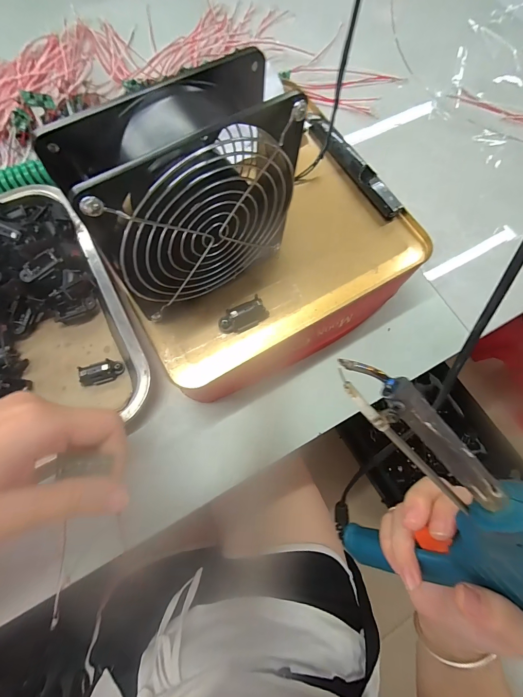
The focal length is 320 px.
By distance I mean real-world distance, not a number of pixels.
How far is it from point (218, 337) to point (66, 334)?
6.22 inches

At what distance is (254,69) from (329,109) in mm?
298

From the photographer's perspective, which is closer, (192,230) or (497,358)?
(192,230)

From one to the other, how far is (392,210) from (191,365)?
20.7 centimetres

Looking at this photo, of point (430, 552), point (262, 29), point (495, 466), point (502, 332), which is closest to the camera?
point (430, 552)

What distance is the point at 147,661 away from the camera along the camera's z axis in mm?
327

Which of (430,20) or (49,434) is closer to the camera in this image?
(49,434)

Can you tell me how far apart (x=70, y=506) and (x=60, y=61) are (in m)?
0.516

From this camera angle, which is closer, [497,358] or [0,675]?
[0,675]

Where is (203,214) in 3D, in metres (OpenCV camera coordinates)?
(-0.031, -0.072, 0.171)

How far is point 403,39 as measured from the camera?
0.440 metres

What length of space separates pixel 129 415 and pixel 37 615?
0.646m

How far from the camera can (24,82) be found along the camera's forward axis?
38.0cm

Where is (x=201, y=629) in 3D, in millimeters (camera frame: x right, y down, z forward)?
(-66, 306, 345)

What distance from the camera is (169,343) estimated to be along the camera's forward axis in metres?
0.231

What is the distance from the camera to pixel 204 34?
421 millimetres

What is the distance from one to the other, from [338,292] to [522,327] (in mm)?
1070

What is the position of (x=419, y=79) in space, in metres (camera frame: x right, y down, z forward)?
(0.212, -0.361, 0.426)

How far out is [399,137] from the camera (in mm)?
398

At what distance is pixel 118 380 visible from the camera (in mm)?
280

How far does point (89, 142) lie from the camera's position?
14.0 centimetres

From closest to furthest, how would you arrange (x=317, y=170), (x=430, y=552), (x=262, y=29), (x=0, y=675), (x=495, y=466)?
(x=430, y=552), (x=317, y=170), (x=262, y=29), (x=0, y=675), (x=495, y=466)

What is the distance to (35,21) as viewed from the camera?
49.3 cm
